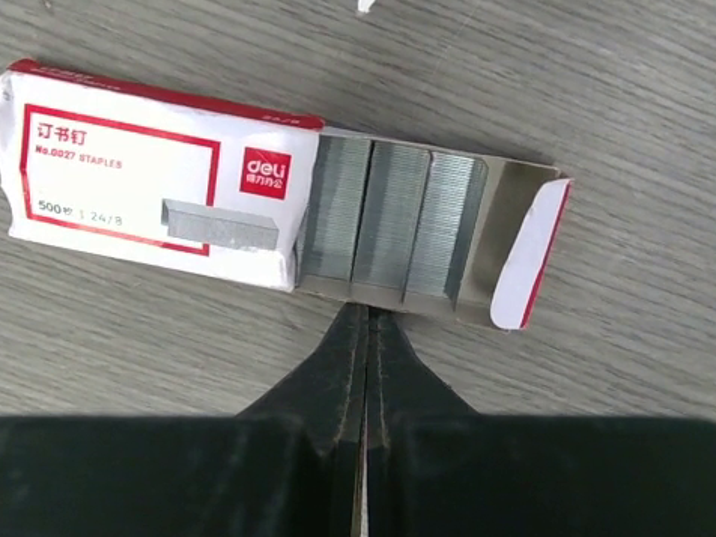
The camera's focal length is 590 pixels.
spatial distance the staple box seen at <151, 176> to the surface at <712, 346>: 14cm.
range to the staple box seen at <151, 176>: 13cm.
the surface at <57, 12> depth value: 13cm.
